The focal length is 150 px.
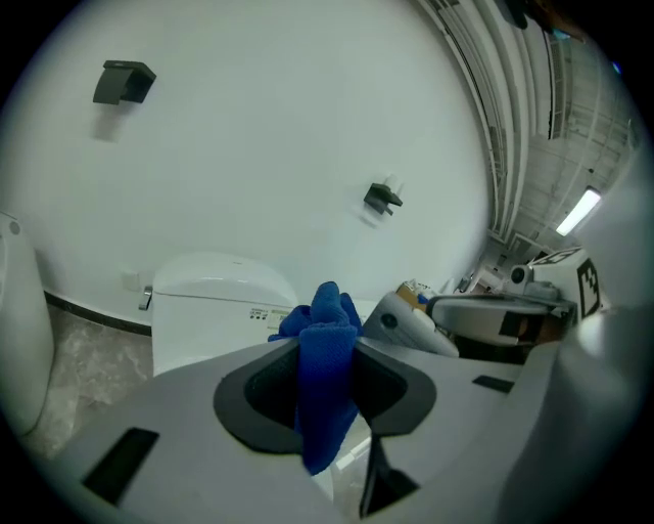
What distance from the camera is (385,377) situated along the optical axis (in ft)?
0.212

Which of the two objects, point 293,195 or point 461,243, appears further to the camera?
point 461,243

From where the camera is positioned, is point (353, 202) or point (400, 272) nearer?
point (353, 202)

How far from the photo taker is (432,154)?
70.1 cm

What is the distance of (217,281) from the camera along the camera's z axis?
0.295 meters

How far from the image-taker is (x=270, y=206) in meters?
0.511

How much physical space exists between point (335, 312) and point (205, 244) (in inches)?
22.32

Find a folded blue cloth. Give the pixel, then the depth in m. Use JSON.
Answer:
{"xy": [327, 394], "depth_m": 0.087}

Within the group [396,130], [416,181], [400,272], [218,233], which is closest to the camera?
[218,233]

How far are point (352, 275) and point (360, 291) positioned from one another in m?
0.181

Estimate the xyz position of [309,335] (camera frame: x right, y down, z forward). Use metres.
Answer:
(-0.009, 0.045, 0.092)

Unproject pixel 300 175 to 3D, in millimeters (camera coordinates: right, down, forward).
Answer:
(-82, -314, 503)

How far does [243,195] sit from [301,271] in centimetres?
40.7

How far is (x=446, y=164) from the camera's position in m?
0.792

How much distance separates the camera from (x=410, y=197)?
0.788m

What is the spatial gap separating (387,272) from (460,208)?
3.462ft

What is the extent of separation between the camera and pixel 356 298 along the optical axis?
102.3 centimetres

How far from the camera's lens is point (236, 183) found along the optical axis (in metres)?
0.424
